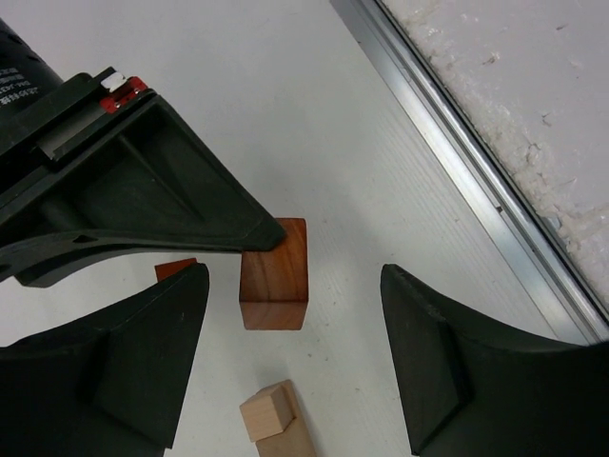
(1) Is the surface at (82, 129) at a shallower depth than the surface at (426, 50)? Yes or no?
Solution: Yes.
(2) What depth does the camera see the surface at (57, 364) at?
Solution: Around 65 mm.
(3) depth from camera for the surface at (347, 159)
Solution: Around 356 mm.
(4) Guess how far the surface at (10, 282) is from the lens.
Solution: Around 435 mm.
(5) Compute the depth of the surface at (383, 89) in camera coordinates.
Solution: Around 356 mm.
(6) The surface at (242, 431) — depth?
Solution: Around 345 mm.
